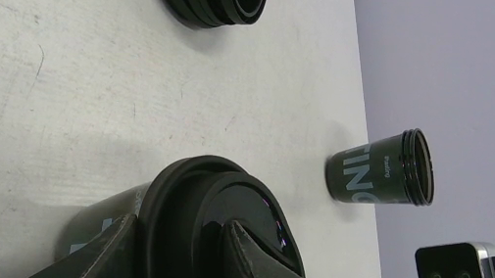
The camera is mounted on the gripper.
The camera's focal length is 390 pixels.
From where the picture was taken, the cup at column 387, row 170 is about 42.0 centimeters away.
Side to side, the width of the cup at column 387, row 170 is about 7.2 centimeters.
